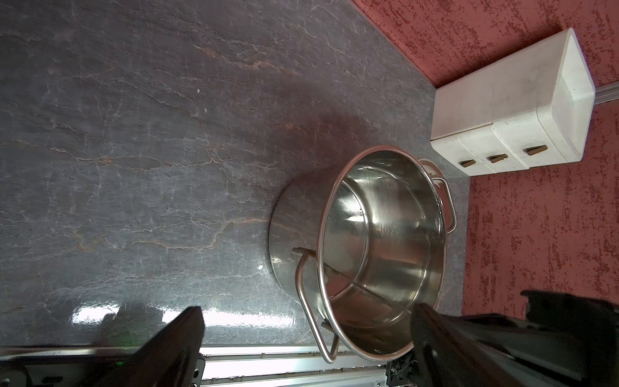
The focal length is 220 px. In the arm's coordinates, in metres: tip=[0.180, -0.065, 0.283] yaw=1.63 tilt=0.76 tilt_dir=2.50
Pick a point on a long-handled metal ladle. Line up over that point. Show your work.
Long-handled metal ladle: at (385, 298)
Going straight down, the gripper lands at: (212, 242)
Error right in the image ≈ 0.297 m
Error up in the image ≈ -0.111 m
Image right, in the arm's axes = (cos(yaw), sin(yaw)) = (cos(1.63), sin(1.63)) = (-0.059, 0.998)
Image up, in the arm's axes = (-sin(yaw), cos(yaw)) = (-0.998, -0.059)
Move = error right * image right + error up * image up = 0.297 * (-0.059, 0.998) + (-0.111) * (-0.998, -0.059) = (0.093, 0.303) m
Target = tip + move = (0.180, -0.065) + (0.093, 0.303) = (0.273, 0.238) m
Length of the move = sqrt(0.093^2 + 0.303^2) = 0.317 m
Lined up before the move (within 0.02 m)? 0.317 >= 0.02, so no
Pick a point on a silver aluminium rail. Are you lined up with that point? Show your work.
Silver aluminium rail: at (267, 365)
Going straight down, the gripper lands at: (212, 242)
Error right in the image ≈ 0.091 m
Error up in the image ≈ -0.196 m
Image right, in the arm's axes = (cos(yaw), sin(yaw)) = (cos(1.63), sin(1.63)) = (-0.059, 0.998)
Image up, in the arm's axes = (-sin(yaw), cos(yaw)) = (-0.998, -0.059)
Move = error right * image right + error up * image up = 0.091 * (-0.059, 0.998) + (-0.196) * (-0.998, -0.059) = (0.190, 0.102) m
Target = tip + move = (0.180, -0.065) + (0.190, 0.102) = (0.370, 0.037) m
Length of the move = sqrt(0.190^2 + 0.102^2) = 0.216 m
Lined up (within 0.02 m)? 0.216 >= 0.02, so no
